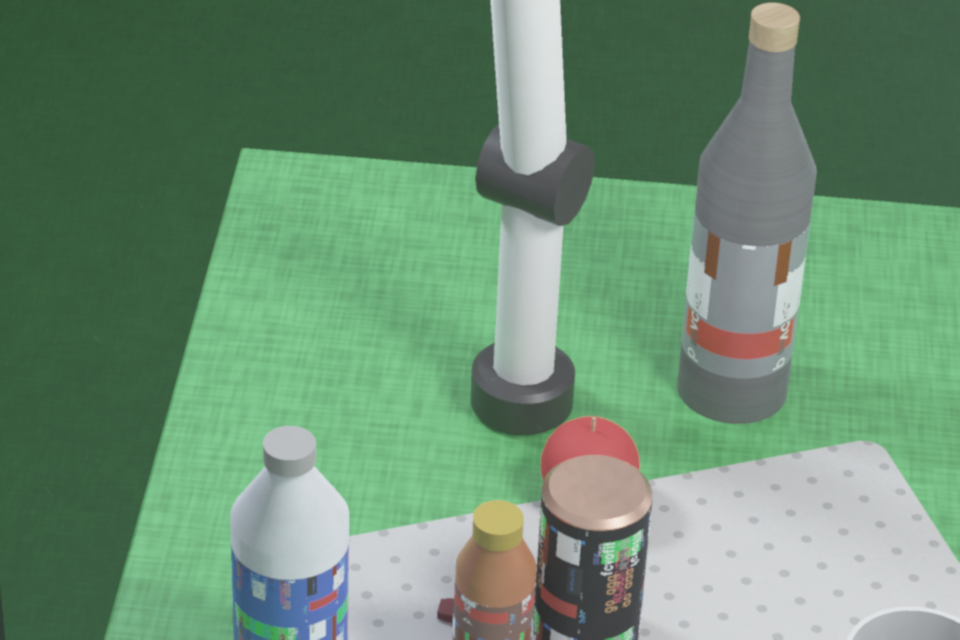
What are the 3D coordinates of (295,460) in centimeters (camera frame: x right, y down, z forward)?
(-10.4, 7.9, 162.4)

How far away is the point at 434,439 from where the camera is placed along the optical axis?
1.924m

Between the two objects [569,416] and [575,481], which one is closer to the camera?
[575,481]

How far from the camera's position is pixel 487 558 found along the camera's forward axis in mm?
1681

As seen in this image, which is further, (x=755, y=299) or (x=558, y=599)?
(x=755, y=299)

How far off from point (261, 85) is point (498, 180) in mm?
1926

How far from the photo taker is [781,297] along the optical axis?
1.889 m

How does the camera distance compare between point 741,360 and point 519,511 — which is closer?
point 519,511

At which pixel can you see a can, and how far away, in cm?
(592, 550), 169.4 cm

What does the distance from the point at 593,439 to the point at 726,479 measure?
114 mm

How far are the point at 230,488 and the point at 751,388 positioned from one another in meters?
0.355

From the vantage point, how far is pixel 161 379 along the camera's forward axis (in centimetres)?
323.6

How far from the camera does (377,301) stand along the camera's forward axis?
2.040 metres

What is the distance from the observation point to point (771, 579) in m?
1.827

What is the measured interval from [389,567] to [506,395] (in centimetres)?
15.7

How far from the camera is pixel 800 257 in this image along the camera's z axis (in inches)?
74.09

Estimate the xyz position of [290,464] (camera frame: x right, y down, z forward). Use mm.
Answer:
(-107, 82, 1625)

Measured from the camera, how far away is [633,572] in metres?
1.718
